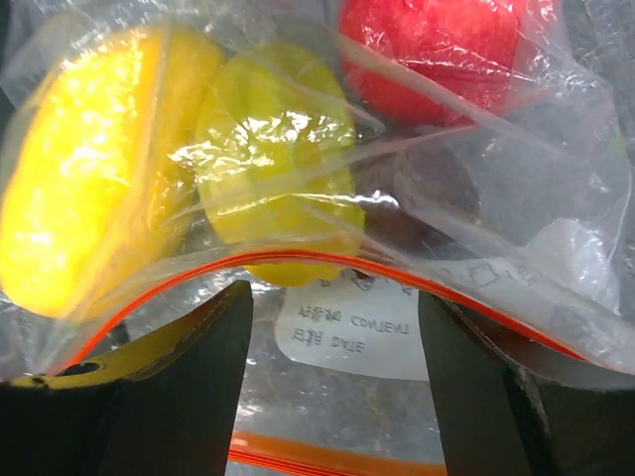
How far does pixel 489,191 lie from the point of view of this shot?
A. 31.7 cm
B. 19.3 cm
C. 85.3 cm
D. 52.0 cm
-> B
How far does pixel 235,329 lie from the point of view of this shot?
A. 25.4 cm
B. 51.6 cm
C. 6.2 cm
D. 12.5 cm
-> D
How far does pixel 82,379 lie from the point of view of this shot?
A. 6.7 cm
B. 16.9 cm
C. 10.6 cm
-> A
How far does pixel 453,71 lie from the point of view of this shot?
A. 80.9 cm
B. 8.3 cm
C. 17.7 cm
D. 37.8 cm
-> C
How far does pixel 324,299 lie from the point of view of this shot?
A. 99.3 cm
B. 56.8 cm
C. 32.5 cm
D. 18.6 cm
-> D
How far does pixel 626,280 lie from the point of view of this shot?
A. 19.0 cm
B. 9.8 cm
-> A
